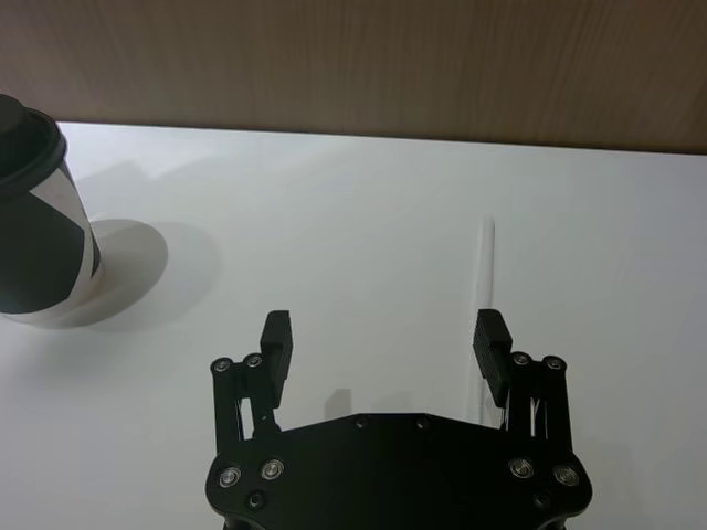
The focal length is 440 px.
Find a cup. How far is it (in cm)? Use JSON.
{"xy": [50, 254], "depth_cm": 22.6}
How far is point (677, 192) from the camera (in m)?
0.352
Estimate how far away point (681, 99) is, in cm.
35.2
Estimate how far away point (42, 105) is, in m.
0.392
